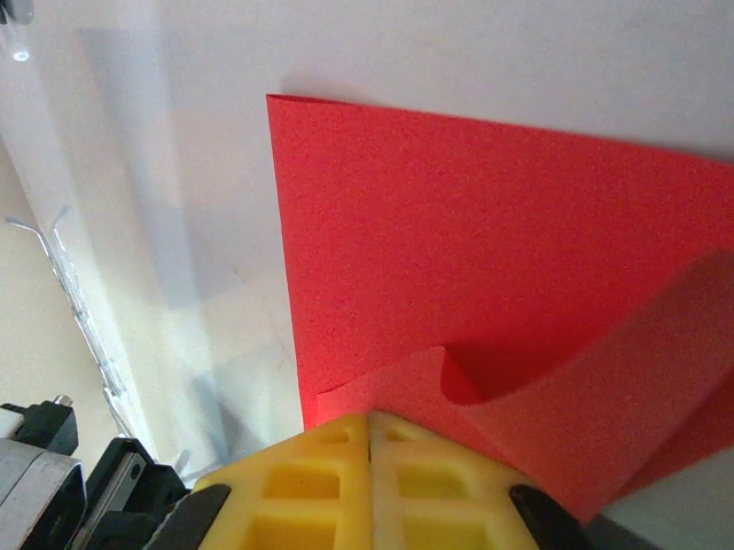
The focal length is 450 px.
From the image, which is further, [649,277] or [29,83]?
[29,83]

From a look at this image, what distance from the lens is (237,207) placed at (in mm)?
112

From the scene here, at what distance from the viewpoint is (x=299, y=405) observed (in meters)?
0.124

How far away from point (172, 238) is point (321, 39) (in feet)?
0.370

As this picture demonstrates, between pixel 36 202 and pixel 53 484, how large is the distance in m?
0.488

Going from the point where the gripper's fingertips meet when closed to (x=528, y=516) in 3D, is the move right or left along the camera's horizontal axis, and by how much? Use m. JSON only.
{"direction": "right", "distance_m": 0.019}

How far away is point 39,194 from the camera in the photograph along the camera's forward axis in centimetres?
44.3

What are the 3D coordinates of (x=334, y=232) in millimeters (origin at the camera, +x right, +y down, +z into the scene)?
(-5, -8, 80)

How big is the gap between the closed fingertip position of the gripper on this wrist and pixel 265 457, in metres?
0.028

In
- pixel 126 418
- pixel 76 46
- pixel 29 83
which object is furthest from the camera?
pixel 126 418

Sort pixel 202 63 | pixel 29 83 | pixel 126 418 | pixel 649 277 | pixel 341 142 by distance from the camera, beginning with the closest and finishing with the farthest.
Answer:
1. pixel 649 277
2. pixel 341 142
3. pixel 202 63
4. pixel 29 83
5. pixel 126 418

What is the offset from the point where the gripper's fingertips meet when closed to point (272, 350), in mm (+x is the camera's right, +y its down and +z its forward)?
(-27, -13, 33)

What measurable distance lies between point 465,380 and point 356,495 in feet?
0.074

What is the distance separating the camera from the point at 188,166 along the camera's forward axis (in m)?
0.127

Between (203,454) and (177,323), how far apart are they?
0.098 m

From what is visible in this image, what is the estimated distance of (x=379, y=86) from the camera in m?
0.064

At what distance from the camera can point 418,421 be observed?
81 millimetres

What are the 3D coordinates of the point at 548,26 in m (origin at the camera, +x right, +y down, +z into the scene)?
(0.018, -0.025, 0.045)

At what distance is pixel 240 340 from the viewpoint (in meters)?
0.144

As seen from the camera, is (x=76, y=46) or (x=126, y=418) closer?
(x=76, y=46)

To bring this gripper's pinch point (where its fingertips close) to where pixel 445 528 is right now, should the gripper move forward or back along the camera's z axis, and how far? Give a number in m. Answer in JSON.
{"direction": "back", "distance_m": 0.034}

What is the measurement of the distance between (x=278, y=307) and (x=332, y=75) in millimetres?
61

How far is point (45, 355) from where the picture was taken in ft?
2.001

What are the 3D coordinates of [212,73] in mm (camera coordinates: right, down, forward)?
(-34, -45, 99)

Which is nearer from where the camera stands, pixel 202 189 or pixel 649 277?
pixel 649 277

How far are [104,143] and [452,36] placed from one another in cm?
18.4

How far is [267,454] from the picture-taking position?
0.073m
